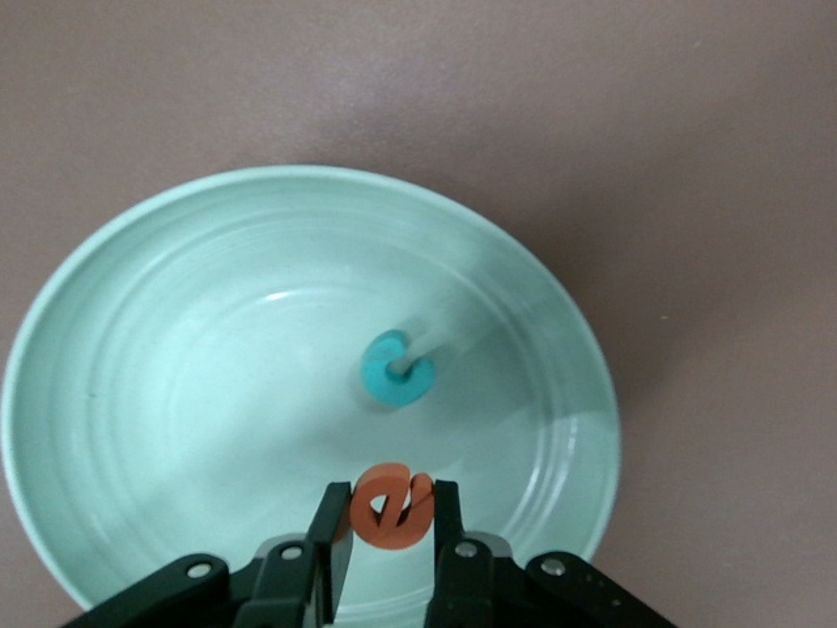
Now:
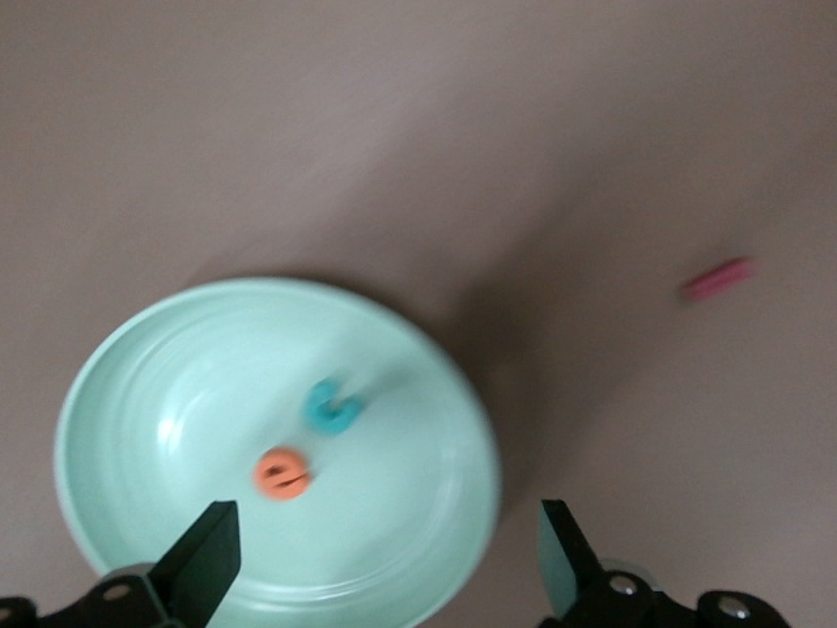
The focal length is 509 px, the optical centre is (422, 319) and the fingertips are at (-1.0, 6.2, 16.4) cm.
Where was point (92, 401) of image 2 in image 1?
[60, 329]
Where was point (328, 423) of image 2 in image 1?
[396, 388]
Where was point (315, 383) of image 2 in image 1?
[380, 334]
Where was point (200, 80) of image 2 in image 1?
out of view
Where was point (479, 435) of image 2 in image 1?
[597, 421]
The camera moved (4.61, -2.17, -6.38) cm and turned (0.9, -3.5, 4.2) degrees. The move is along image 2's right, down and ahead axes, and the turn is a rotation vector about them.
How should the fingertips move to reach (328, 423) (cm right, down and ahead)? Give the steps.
Match in image 1: (396, 388)
Lens distortion: small
Corrected for the turn = (396, 388) rotated by (-0.9, 3.5, -4.2) degrees = (432, 397)
Disparity in x = 432 − 328 = 104 px
Pixels from centre = 432 − 422 = 10 px
Depth = (focal length × move right − pixels from centre × move ahead) / disparity = (509 × 4.61 − 10 × (-6.38)) / 104 = (2346.49 − (-63.8)) / 104 = 2410.29 / 104 = 23.2 cm
Right of the camera = (x − centre x) × depth / focal length = (328 − 422) × 23.2 / 509 = -4.3 cm
Down from the camera = (y − centre y) × depth / focal length = (423 − 319) × 23.2 / 509 = 4.7 cm
Offset = (right, down, depth) − fingertips = (-4.3, 4.7, 23.2) − (-1.0, 6.2, 16.4) = (-3.3, -1.5, 6.8) cm
Is that point where the fingertips would close? no
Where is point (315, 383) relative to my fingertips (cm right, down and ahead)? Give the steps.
Match in image 1: (380, 334)
Lens distortion: small
Corrected for the turn = (380, 334) rotated by (-0.9, 3.5, -4.2) degrees = (413, 344)
Disparity in x = 413 − 315 = 98 px
Pixels from centre = 413 − 422 = -9 px
Depth = (focal length × move right − pixels from centre × move ahead) / disparity = (509 × 4.61 − (-9) × (-6.38)) / 98 = (2346.49 − 57.42) / 98 = 2289.07 / 98 = 23.4 cm
Right of the camera = (x − centre x) × depth / focal length = (315 − 422) × 23.4 / 509 = -4.9 cm
Down from the camera = (y − centre y) × depth / focal length = (383 − 319) × 23.4 / 509 = 2.9 cm
Offset = (right, down, depth) − fingertips = (-4.9, 2.9, 23.4) − (-1.0, 6.2, 16.4) = (-3.9, -3.3, 7.0) cm
Is that point where the fingertips would close? no
